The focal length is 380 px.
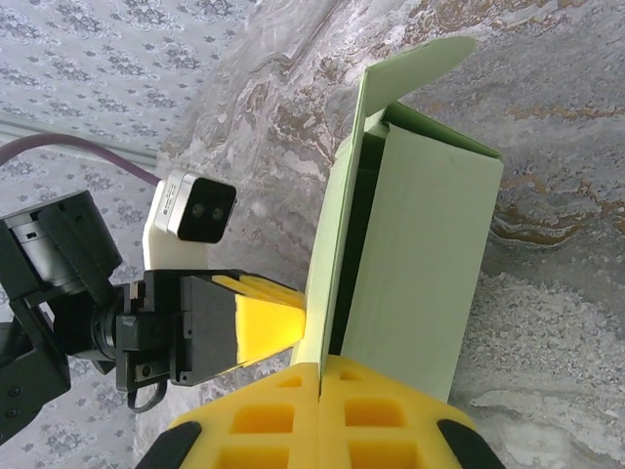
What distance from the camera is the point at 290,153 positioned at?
0.323 metres

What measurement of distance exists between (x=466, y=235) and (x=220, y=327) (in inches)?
5.43

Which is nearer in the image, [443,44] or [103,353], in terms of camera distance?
[443,44]

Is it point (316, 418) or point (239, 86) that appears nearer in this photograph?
point (316, 418)

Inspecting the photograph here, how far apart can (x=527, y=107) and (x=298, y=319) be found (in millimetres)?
145

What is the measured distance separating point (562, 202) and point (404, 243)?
0.080 meters

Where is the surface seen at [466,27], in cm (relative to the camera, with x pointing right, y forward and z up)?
(7.8, 19.2, 10.5)

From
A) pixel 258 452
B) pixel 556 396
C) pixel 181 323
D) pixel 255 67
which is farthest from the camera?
pixel 255 67

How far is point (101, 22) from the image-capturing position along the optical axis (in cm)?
47.9

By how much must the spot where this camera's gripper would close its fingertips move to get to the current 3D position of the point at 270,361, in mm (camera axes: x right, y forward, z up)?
(-36, 213, -66)

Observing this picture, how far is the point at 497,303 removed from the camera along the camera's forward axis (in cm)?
16.2

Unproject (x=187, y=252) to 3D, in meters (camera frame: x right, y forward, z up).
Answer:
(-0.081, 0.244, -0.011)

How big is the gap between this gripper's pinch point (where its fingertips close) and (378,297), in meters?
0.030

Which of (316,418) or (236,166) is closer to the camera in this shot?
(316,418)

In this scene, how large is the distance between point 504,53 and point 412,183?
0.112m

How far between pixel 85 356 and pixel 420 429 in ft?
0.859

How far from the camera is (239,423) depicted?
0.227ft

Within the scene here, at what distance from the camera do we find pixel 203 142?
524mm

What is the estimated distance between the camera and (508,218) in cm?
16.3

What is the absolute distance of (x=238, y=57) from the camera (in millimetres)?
454

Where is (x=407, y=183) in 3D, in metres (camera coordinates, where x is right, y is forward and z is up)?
(0.027, 0.108, 0.015)

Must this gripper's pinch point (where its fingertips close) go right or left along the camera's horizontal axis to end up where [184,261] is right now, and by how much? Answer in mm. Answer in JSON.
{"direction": "left", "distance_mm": 84}

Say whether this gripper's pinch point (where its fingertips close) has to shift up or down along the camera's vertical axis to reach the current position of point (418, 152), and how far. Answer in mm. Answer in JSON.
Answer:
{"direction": "up", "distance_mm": 58}

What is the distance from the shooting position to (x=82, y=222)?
249mm

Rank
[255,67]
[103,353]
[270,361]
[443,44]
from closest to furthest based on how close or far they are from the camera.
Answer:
1. [443,44]
2. [103,353]
3. [270,361]
4. [255,67]

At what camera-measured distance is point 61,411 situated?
0.613 metres
